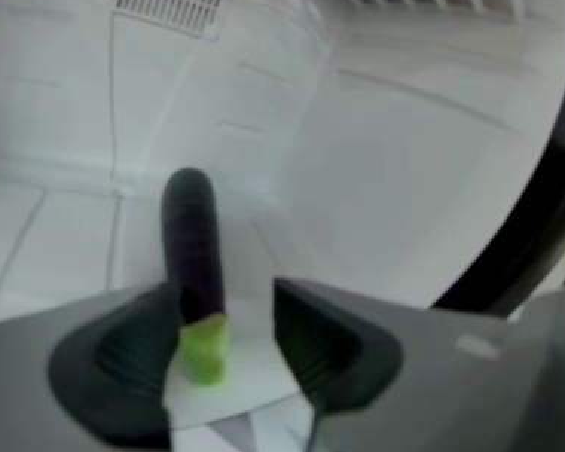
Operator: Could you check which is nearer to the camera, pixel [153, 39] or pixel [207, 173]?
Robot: Comparing how far pixel [153, 39] and pixel [207, 173] are from the camera, the nearer is pixel [153, 39].
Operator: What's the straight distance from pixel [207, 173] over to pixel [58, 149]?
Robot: Pixel [207, 173] and pixel [58, 149] are 0.151 metres apart.
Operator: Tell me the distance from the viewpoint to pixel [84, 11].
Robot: Measured from the camera, pixel [84, 11] is 0.071 metres away.
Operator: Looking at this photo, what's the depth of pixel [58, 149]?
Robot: The distance from the camera to pixel [58, 149] comes out to 0.127 metres.
